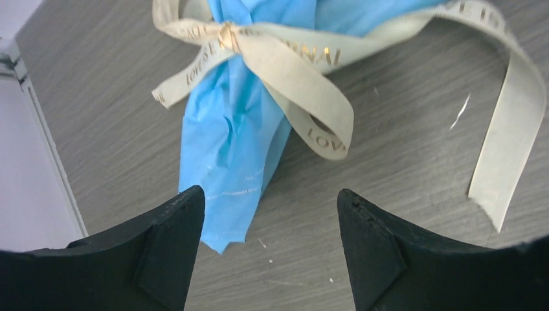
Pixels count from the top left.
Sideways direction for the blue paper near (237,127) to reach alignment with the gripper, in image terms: right.
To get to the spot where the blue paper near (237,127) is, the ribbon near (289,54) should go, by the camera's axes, 1 in left, 1 in down and 3 in forward.
